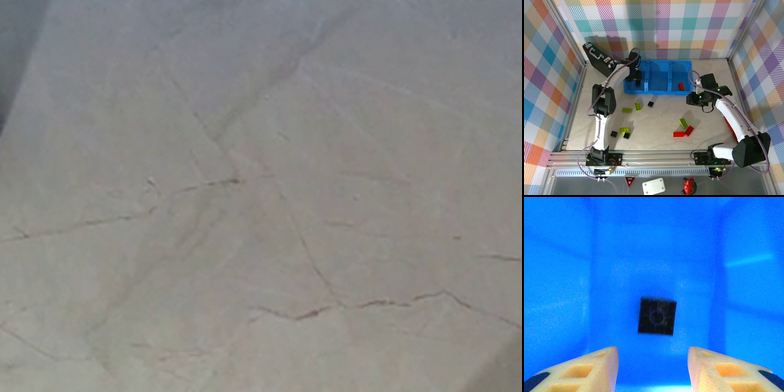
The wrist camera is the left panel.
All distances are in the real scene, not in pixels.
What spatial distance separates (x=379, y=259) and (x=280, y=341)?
4.6 centimetres

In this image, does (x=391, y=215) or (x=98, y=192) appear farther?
(x=98, y=192)

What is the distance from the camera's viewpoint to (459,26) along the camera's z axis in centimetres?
24.7

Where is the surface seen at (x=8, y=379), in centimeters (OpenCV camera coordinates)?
(-10.4, 7.6, 32.1)

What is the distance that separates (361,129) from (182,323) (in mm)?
96

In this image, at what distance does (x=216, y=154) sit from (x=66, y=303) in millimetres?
87

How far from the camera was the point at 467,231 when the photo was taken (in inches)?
9.54

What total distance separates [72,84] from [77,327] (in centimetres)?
9.3

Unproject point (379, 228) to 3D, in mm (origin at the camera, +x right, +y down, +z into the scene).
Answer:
(39, 11, 255)

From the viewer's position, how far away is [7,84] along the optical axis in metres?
0.325

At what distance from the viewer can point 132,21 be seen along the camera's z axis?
0.983 feet

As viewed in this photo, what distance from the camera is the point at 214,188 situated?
282 mm

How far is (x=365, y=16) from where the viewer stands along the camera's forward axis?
0.260m

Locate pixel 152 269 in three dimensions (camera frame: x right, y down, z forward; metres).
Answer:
(-0.040, 0.028, 0.292)

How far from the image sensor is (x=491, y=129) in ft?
0.791

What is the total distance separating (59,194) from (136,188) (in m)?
0.036

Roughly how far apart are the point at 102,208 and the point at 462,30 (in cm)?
14.6

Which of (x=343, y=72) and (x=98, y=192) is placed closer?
(x=343, y=72)

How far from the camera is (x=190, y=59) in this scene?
11.35 inches

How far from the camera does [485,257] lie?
0.786ft
